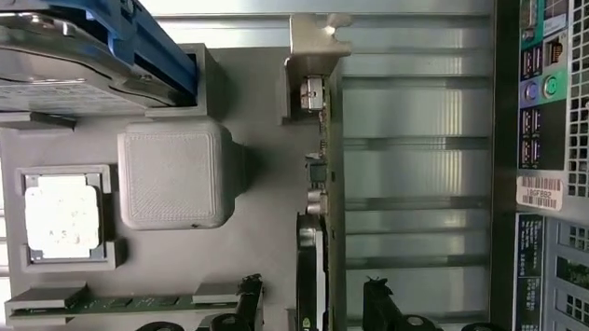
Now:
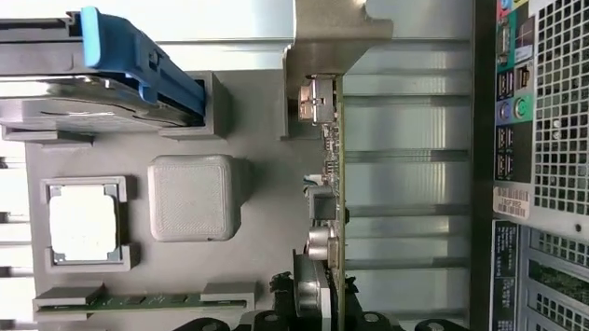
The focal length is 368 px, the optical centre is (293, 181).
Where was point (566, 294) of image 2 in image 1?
out of view
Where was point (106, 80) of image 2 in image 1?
[63, 24]
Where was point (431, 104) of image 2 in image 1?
[446, 87]
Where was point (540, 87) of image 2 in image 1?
[575, 60]
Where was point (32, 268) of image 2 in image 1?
[7, 268]
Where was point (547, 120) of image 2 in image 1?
[585, 97]
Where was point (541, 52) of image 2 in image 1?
[577, 21]
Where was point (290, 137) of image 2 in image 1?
[291, 120]
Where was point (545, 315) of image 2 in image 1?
[577, 319]
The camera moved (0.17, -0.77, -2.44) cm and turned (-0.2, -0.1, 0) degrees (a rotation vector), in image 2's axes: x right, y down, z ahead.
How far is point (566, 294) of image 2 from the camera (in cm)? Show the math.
Match in image 1: out of view, so can't triangulate
Estimated depth ≈ 21.1 cm
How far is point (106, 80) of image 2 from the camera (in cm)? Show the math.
Match in image 1: (63, 24)
Lens distortion: small
Corrected for the turn = (63, 24) rotated by (0.2, 0.1, 0) degrees = (64, 23)
Shift in y = 23 - 80 = -57 px
Pixels from centre = 23 - 181 = -158 px
Depth = (focal length * move down - pixels from centre * move ahead) / shift = (368 * (-0.77) - (-158) * (-2.44)) / (-57) = (-283.36 - 385.52) / (-57) = -668.88 / (-57) = 11.7 cm
